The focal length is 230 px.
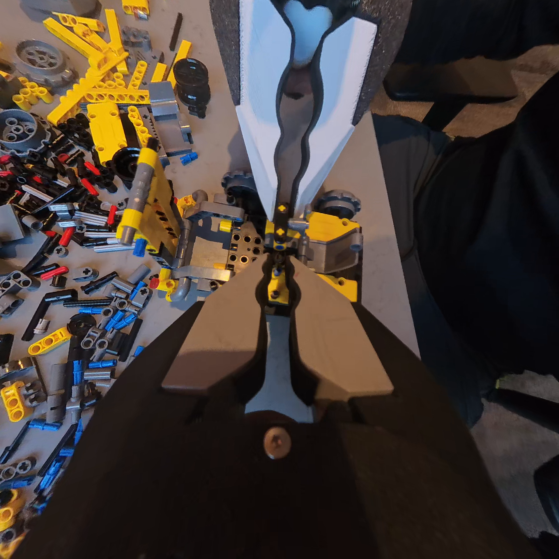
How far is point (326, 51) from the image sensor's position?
113mm

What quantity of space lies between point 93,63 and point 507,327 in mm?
490

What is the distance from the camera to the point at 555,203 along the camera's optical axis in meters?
0.21

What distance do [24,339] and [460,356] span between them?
17.87 inches

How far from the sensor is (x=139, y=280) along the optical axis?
0.18m

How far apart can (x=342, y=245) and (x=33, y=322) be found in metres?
0.22

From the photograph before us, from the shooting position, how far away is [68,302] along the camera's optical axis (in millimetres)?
168

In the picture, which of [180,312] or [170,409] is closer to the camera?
[170,409]

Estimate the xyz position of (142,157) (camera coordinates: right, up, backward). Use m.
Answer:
(-0.064, 0.057, -0.109)

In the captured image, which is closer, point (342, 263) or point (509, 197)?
point (342, 263)

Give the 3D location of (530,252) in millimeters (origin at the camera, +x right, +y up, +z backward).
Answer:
(249, 27, -232)

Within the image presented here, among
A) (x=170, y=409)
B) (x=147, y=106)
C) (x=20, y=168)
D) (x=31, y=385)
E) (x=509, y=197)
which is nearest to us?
(x=170, y=409)

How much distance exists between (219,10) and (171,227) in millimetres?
112

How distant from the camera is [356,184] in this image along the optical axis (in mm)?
240

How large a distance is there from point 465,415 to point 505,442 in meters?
1.00

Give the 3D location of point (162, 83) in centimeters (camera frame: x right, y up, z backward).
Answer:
(-10.0, 16.7, -20.0)

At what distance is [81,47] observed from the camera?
0.21 m

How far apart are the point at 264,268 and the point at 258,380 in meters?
0.06

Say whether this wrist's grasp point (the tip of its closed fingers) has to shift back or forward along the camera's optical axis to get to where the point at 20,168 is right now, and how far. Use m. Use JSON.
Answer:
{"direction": "forward", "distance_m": 0.028}

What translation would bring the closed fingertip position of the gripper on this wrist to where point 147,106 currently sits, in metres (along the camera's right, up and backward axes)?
(-0.119, 0.142, -0.060)

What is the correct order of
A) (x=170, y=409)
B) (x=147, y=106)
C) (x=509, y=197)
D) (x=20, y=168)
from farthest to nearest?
(x=509, y=197)
(x=147, y=106)
(x=20, y=168)
(x=170, y=409)

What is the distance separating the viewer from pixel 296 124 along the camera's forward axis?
9.54 inches

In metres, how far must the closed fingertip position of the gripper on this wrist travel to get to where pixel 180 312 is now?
0.09

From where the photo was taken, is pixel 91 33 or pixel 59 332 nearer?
pixel 59 332

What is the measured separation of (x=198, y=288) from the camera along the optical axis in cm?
16.0

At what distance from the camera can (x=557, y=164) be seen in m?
0.21

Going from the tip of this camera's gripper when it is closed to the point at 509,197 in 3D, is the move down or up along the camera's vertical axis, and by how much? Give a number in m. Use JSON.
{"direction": "up", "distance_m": 0.071}
